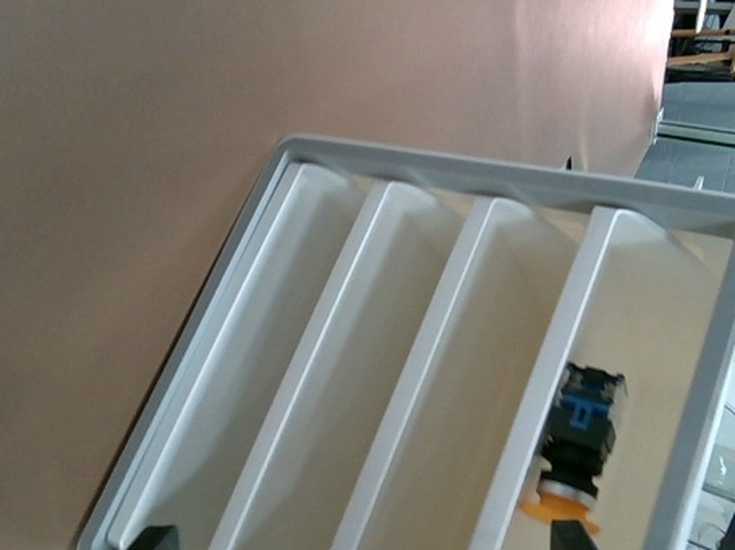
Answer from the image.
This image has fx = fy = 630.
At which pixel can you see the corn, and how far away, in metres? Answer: I can't tell, because I don't see any corn.
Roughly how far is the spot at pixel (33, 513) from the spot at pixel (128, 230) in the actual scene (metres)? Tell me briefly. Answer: Around 0.158m.
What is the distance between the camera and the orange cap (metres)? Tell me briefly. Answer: Roughly 0.299m.
